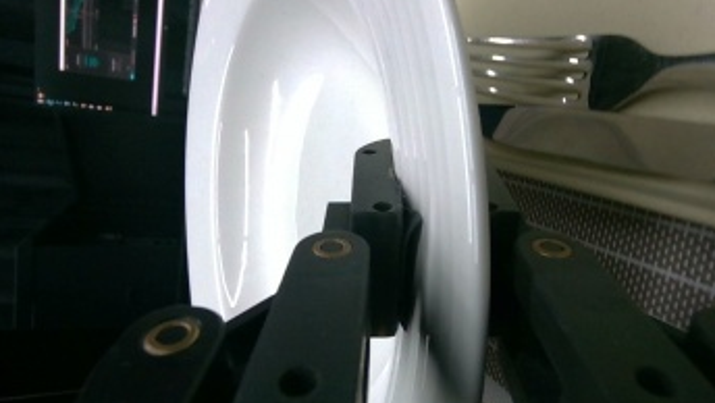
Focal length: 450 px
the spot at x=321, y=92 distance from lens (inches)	7.6
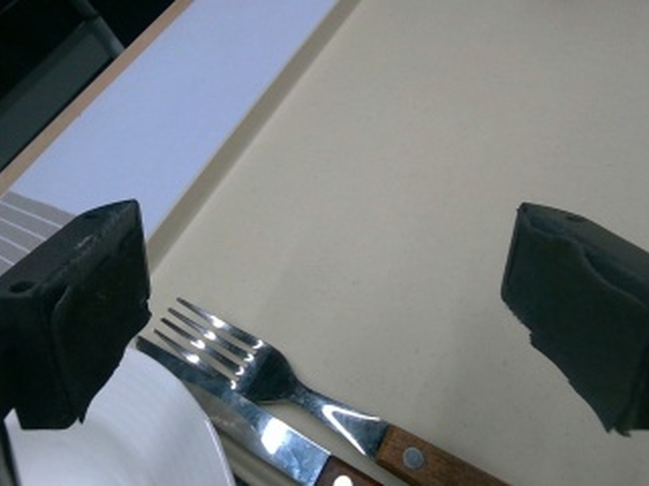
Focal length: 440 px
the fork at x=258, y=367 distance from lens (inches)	7.0
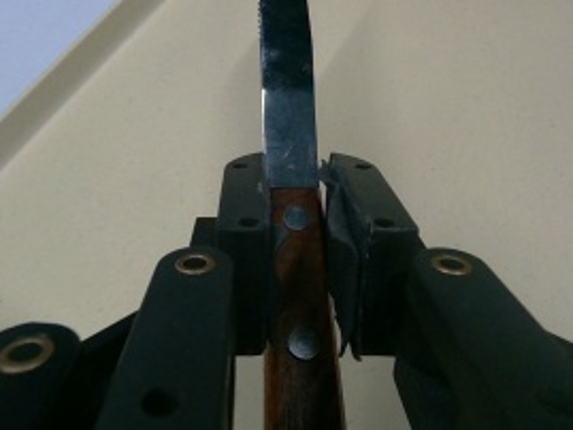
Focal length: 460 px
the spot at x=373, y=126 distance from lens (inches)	6.5
